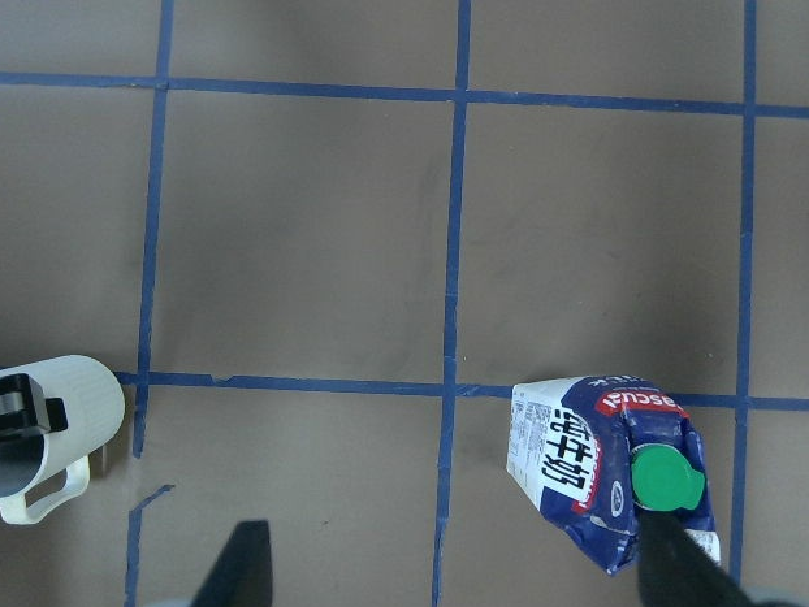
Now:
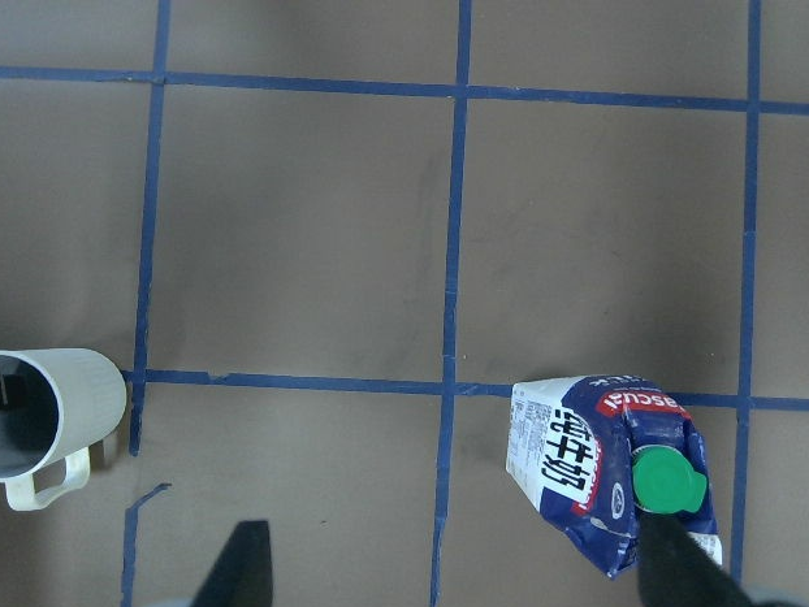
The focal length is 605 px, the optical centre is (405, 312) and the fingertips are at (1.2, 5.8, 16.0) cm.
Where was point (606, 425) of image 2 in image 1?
[605, 424]
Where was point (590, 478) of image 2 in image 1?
[590, 477]
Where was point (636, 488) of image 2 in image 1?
[635, 486]
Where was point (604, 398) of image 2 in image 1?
[603, 398]
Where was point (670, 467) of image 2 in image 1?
[668, 465]
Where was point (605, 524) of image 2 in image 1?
[604, 522]
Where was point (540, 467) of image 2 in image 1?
[540, 466]
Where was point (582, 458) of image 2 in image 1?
[581, 457]
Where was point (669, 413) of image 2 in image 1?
[667, 413]
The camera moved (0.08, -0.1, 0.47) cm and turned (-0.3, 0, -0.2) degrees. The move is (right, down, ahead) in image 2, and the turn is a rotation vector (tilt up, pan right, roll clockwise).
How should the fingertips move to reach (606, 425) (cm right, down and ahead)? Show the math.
Same point in image 1: (605, 424)
Lens distortion: small
Without the rotation = (605, 424) rotated by (0.3, 0, 0.2) degrees = (604, 421)
Shift in y = 421 - 425 = -4 px, too small to triangulate
Estimated depth ≈ 30.7 cm
Right of the camera = (x - centre x) × depth / focal length = (606 - 405) × 30.7 / 605 = 10.2 cm
Down from the camera = (y - centre y) × depth / focal length = (425 - 312) × 30.7 / 605 = 5.7 cm
From the fingertips = (right, down, depth) - fingertips = (10.2, 5.7, 30.7) - (1.2, 5.8, 16.0) = (9.0, -0.1, 14.7) cm
Would closing now pinch that exact spot? no
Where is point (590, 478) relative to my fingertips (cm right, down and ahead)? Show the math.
Same point in image 1: (590, 477)
Lens distortion: small
Without the rotation = (590, 477) rotated by (0.3, 0, 0.2) degrees = (589, 474)
Shift in y = 474 - 478 = -4 px, too small to triangulate
Estimated depth ≈ 31.1 cm
Right of the camera = (x - centre x) × depth / focal length = (590 - 405) × 31.1 / 605 = 9.5 cm
Down from the camera = (y - centre y) × depth / focal length = (478 - 312) × 31.1 / 605 = 8.5 cm
From the fingertips = (right, down, depth) - fingertips = (9.5, 8.5, 31.1) - (1.2, 5.8, 16.0) = (8.3, 2.7, 15.1) cm
Would closing now pinch that exact spot? no
